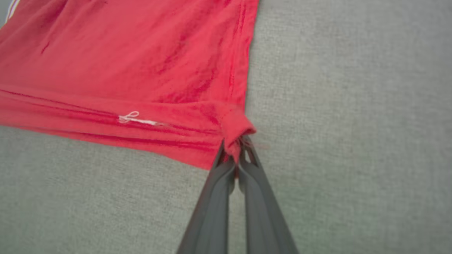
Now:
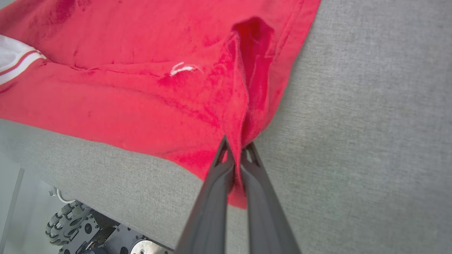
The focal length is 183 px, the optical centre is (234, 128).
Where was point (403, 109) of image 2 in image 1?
[316, 159]
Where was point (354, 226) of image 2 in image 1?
out of view
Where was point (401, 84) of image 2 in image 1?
[313, 136]
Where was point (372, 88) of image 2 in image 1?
[288, 139]
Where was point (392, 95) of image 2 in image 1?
[306, 145]
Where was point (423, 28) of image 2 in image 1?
[331, 88]
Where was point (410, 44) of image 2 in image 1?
[320, 101]
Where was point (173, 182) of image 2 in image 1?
[89, 233]
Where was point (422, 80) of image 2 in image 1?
[331, 133]
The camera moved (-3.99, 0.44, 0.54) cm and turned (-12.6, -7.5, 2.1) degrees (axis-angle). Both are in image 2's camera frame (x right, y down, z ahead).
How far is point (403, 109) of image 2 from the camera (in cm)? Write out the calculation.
Match in image 1: (316, 159)
Lens distortion: too large to triangulate
Depth ≈ 12.6 cm
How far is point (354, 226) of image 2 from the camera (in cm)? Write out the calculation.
Match in image 1: out of view, so can't triangulate
Depth ≈ 13.0 cm
